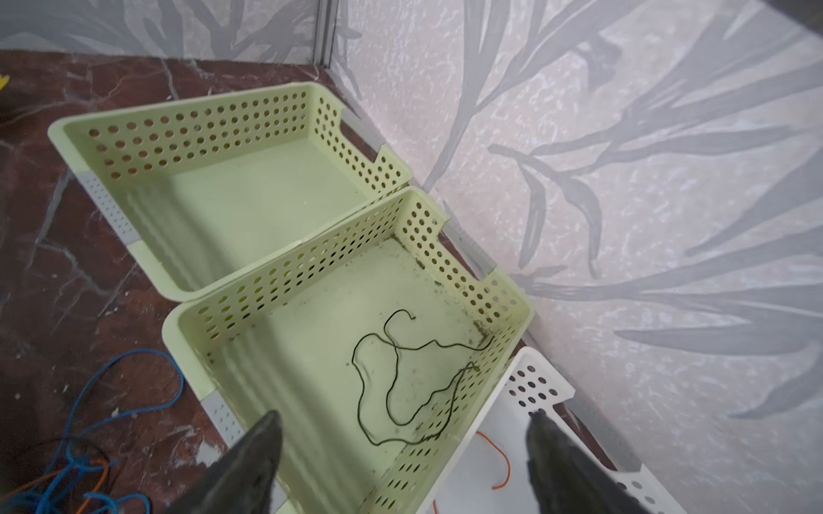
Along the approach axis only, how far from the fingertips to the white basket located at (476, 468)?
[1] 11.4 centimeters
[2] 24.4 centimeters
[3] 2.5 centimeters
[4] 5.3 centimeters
1
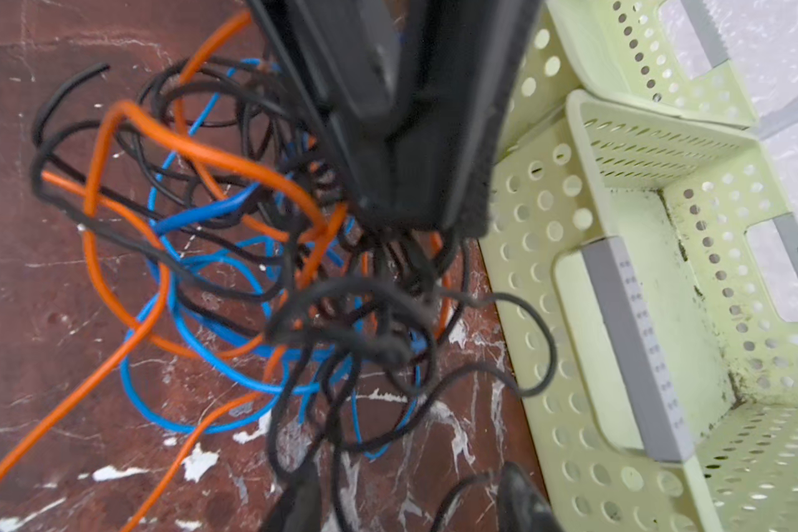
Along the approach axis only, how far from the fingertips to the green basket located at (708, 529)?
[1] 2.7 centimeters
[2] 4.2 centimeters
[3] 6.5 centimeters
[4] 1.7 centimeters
1
